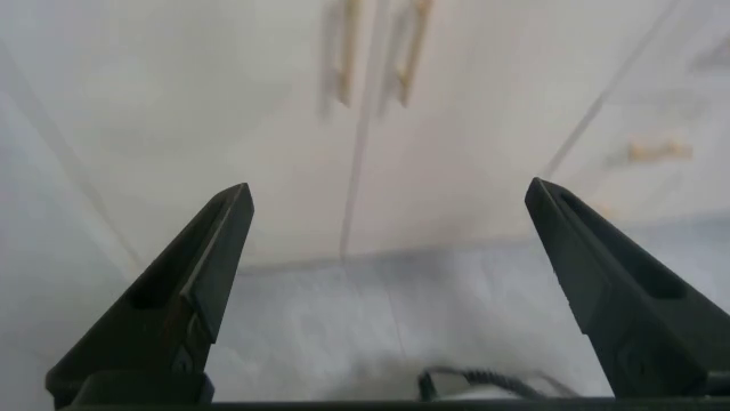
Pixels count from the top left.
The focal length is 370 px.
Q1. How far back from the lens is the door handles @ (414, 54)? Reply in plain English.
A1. The door handles @ (414, 54) sits 44.3 centimeters from the camera.

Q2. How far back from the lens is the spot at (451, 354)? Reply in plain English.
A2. The spot at (451, 354) sits 86.1 centimeters from the camera.

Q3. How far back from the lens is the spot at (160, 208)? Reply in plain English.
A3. The spot at (160, 208) sits 57.1 centimeters from the camera.

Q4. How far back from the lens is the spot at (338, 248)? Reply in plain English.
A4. The spot at (338, 248) sits 78.6 centimeters from the camera.

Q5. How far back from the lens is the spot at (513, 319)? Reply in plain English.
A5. The spot at (513, 319) sits 93.8 centimeters from the camera.

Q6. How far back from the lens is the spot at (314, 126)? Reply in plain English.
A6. The spot at (314, 126) sits 50.7 centimeters from the camera.

